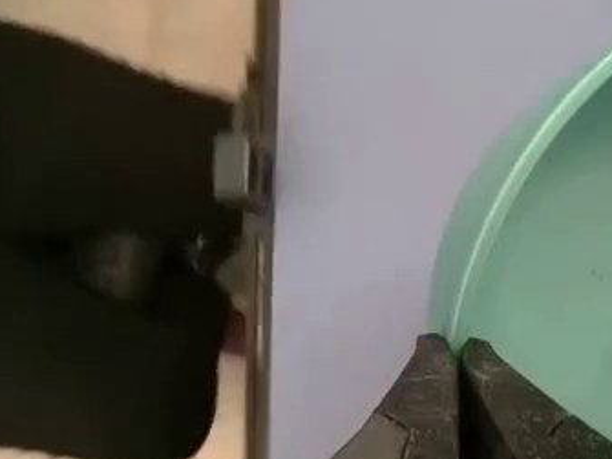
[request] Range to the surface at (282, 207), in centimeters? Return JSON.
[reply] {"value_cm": 43.7}
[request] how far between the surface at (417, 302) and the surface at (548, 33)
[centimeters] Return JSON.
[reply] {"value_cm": 20.5}
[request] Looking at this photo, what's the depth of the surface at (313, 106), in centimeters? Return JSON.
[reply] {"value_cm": 43.5}
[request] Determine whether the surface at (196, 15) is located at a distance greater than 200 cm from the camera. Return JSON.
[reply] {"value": false}
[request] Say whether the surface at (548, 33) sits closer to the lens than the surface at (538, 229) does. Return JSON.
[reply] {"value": false}
